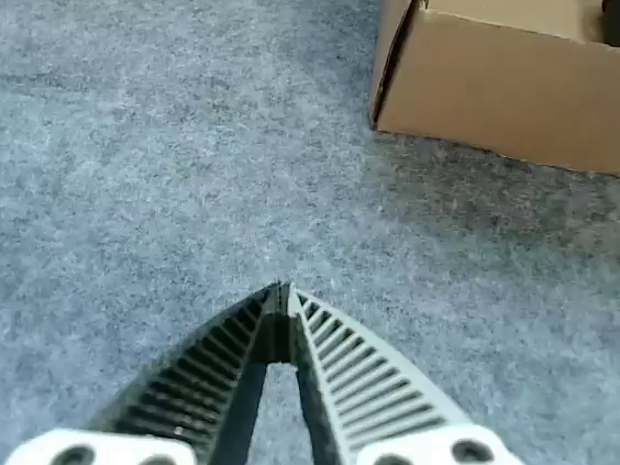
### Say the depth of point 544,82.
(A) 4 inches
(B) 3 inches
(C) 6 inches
C

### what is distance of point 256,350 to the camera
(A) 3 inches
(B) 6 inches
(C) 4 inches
C

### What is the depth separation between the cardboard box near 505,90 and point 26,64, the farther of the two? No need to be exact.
1 inch.

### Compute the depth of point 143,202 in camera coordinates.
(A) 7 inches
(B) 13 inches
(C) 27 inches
A

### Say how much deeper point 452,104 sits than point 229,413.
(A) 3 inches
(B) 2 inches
A

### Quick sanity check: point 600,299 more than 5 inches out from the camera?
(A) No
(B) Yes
B

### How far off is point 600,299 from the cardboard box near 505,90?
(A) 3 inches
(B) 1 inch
A

